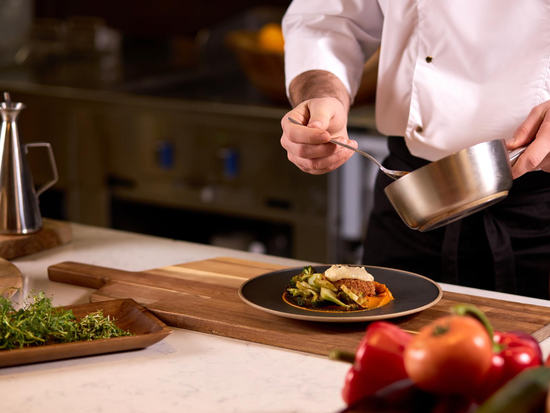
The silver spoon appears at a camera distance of 1.42m.
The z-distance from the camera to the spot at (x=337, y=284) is 1.42m.
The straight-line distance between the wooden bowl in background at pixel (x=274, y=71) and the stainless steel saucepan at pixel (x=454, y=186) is 1.47m.
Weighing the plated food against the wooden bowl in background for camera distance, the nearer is the plated food.
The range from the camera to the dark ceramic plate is 1.49m.
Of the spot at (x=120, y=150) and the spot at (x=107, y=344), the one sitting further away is the spot at (x=120, y=150).
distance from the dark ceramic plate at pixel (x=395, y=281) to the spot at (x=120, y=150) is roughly 1.67m
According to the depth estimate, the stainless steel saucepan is 1.34m from the camera.
